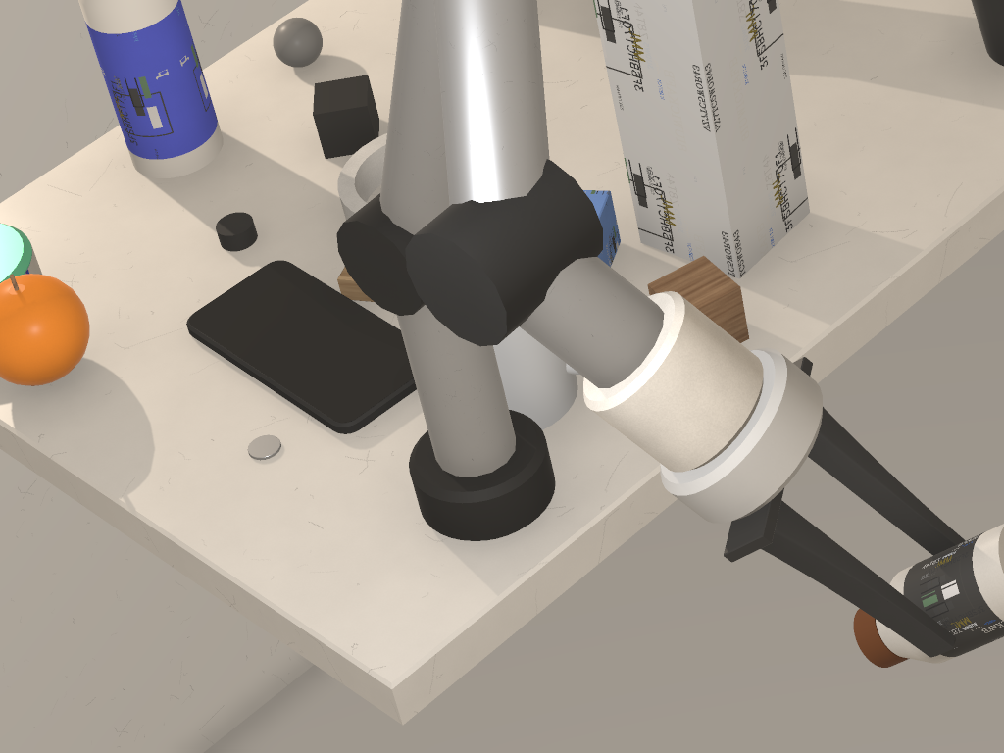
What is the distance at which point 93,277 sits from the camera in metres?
1.716

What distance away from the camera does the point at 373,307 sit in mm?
1644

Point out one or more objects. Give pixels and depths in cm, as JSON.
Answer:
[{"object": "coin", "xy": [264, 447], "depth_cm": 156.4}, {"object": "bottle", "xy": [946, 597], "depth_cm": 124.1}]

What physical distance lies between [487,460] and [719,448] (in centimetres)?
29.2

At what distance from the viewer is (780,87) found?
157.0 centimetres

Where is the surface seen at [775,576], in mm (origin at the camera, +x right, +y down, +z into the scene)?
(256, 187, 2683)

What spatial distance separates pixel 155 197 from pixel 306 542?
1.147 feet

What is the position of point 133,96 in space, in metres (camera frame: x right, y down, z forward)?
(-0.224, -0.170, 1.743)

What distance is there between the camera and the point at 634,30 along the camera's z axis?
152.8cm

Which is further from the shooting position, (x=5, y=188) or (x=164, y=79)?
(x=5, y=188)

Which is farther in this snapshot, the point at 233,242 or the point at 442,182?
the point at 233,242

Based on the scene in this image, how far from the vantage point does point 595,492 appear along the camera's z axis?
1.490 meters

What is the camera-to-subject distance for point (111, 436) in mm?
1599

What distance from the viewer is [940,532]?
4.161 feet

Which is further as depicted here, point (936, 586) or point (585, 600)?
point (585, 600)

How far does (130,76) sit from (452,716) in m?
1.033

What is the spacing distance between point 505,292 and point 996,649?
152.1 cm

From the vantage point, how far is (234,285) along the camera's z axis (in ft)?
5.481
